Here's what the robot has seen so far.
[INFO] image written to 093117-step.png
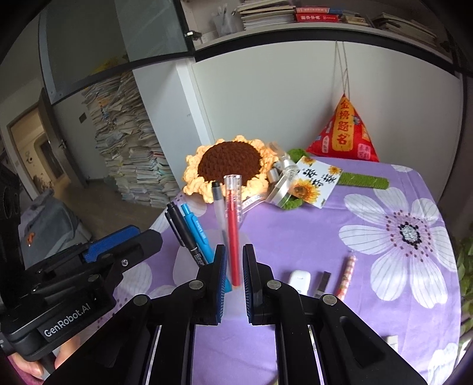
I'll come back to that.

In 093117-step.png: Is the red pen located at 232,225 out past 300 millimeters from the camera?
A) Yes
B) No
B

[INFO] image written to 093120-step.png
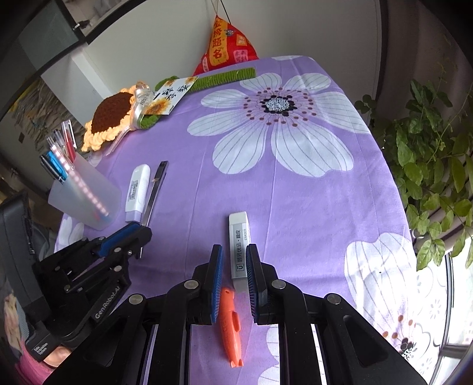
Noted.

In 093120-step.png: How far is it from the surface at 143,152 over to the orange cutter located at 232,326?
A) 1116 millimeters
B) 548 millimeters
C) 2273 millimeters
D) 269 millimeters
D

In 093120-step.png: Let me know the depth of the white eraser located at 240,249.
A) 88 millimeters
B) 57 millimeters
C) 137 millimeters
C

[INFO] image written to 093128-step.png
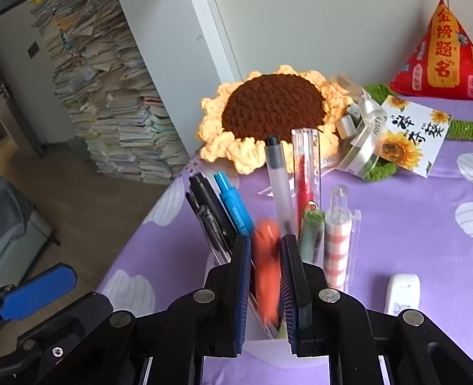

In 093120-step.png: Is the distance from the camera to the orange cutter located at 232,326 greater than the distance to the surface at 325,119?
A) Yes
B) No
B

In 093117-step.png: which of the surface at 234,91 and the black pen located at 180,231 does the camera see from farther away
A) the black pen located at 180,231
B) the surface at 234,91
B

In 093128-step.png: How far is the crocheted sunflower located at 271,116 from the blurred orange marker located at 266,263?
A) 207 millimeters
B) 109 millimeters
A

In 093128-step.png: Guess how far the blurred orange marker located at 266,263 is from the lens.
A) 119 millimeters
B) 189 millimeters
A

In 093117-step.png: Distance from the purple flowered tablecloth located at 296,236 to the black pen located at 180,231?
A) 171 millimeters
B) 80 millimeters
A

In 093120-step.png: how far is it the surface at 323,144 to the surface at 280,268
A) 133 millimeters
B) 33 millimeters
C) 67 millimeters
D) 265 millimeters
A

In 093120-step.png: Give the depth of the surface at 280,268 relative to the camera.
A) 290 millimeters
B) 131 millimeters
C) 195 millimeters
B

